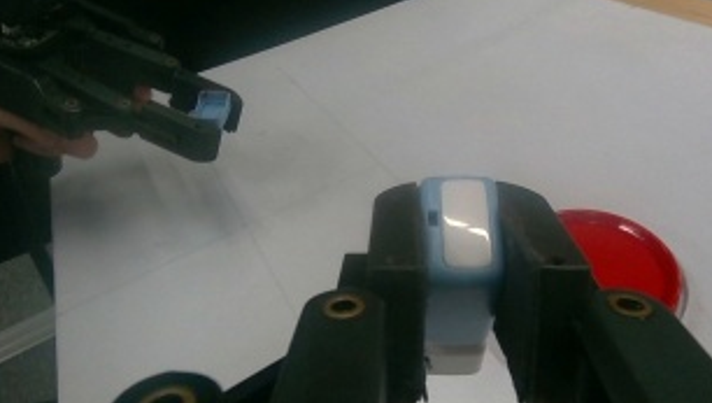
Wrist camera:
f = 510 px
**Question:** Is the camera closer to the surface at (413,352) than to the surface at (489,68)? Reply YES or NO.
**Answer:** YES

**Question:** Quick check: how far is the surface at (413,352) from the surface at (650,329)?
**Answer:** ~34 millimeters

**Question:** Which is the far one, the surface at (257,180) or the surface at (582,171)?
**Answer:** the surface at (257,180)

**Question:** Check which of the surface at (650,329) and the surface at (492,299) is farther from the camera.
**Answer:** the surface at (492,299)

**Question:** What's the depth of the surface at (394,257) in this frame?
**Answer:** ~77 millimeters

